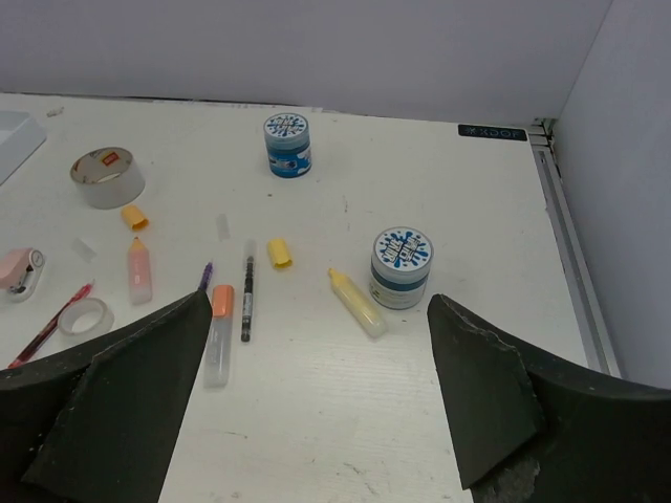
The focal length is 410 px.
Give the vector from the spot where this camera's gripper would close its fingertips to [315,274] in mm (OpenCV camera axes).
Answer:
(-19, 3, 349)

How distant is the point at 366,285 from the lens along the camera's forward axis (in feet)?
1.60

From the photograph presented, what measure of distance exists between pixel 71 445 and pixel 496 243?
52.0cm

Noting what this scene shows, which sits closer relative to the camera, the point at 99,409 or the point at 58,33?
the point at 99,409

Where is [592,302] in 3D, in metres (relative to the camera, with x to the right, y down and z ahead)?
(0.298, 0.052, 0.472)

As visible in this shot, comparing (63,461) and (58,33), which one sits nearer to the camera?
(63,461)

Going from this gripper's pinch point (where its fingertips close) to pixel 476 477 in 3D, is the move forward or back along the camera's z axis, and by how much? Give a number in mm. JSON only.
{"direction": "back", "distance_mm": 47}

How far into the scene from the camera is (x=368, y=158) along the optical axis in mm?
636

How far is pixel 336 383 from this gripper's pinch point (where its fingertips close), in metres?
0.29

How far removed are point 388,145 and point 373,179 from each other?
0.286 ft

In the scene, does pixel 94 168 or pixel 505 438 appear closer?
pixel 505 438

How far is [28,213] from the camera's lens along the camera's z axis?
57.4 cm

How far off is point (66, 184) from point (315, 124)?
0.40 metres

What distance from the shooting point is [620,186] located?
0.50 meters

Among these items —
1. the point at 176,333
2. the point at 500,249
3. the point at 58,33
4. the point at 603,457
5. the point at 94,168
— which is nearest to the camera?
the point at 603,457

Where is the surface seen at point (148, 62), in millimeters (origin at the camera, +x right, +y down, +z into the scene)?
(-337, -351, 730)

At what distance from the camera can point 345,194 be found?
0.59 m

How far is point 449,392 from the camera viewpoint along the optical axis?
0.13m

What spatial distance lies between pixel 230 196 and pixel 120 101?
0.36 meters

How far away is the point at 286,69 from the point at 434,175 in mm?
324

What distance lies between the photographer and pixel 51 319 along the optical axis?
46.2 cm

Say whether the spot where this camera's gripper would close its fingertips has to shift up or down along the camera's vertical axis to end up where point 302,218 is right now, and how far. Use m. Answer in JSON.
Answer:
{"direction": "up", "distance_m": 0.070}

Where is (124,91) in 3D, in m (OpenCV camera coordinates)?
(-0.408, -0.320, 0.783)

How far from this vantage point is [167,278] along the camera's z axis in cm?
49.8

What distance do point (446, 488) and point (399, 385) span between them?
98 millimetres

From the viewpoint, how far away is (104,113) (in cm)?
73.2

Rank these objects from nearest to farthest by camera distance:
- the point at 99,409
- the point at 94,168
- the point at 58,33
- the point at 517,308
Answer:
the point at 99,409 < the point at 517,308 < the point at 94,168 < the point at 58,33
